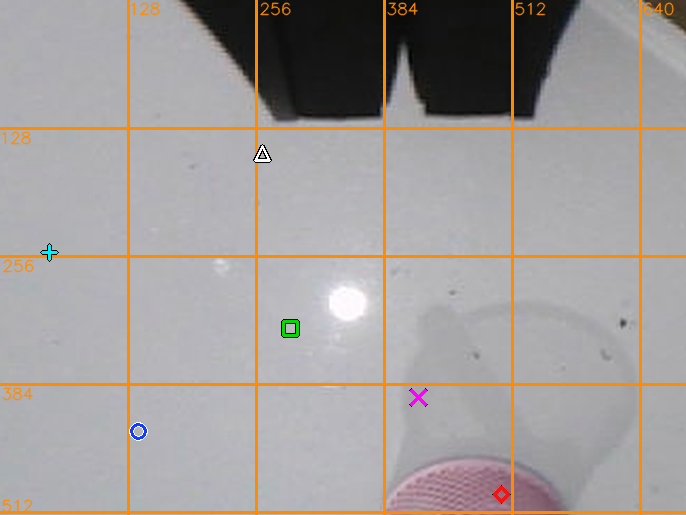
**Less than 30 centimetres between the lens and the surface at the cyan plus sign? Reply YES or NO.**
NO

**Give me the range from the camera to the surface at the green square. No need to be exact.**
around 40 centimetres

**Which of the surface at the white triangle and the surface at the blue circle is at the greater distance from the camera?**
the surface at the blue circle

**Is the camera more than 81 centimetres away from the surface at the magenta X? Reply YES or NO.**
NO

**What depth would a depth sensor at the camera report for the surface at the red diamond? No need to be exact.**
around 41 centimetres

